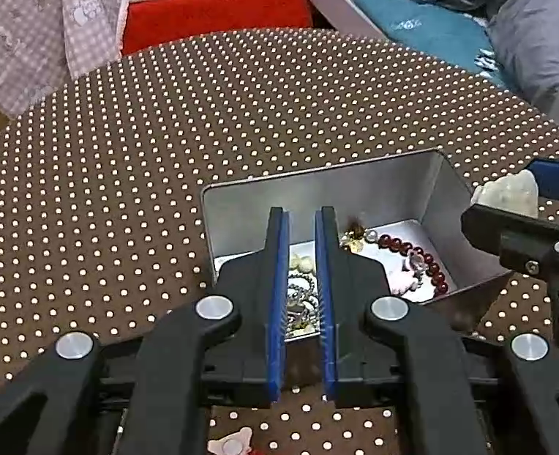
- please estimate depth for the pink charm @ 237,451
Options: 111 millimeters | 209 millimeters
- 209 millimeters
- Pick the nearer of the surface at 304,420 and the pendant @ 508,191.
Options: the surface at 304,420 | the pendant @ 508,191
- the pendant @ 508,191
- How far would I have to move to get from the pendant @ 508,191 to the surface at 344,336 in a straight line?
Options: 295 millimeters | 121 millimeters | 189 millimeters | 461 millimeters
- 121 millimeters
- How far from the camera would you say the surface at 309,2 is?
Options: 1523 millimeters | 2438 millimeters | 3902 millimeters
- 1523 millimeters
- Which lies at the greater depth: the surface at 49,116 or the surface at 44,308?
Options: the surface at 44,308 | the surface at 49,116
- the surface at 49,116
